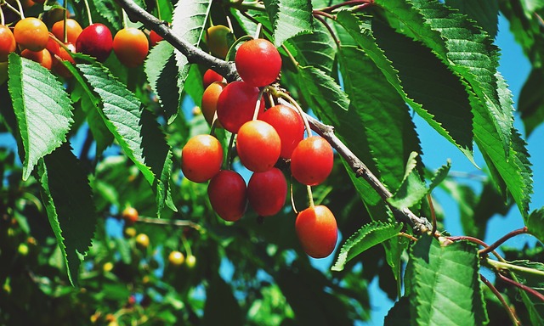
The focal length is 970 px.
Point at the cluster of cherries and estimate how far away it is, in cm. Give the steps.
Location: (259, 148)
Endpoints: (208, 38), (310, 255)
Apparent span = sqrt((310 - 208)^2 + (255 - 38)^2) = 240 px
Physical span: about 10.0 cm
Distance = focal length * physical span / apparent span = 970 * 10.0 / 240 = 40.4 cm
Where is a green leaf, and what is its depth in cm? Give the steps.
Location: (133, 130)
Endpoints: (86, 64), (174, 210)
Apparent span = sqrt((174 - 86)^2 + (210 - 64)^2) = 170 px
Physical span: about 7.8 cm
Distance = focal length * physical span / apparent span = 970 * 7.8 / 170 = 44.5 cm
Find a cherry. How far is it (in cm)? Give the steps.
Location: (286, 127)
Endpoints: (276, 105), (294, 148)
Apparent span = sqrt((294 - 276)^2 + (148 - 105)^2) = 47 px
Physical span: about 1.9 cm
Distance = focal length * physical span / apparent span = 970 * 1.9 / 47 = 39.2 cm
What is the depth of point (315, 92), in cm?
46.2
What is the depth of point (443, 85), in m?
0.453
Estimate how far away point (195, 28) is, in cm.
44.9
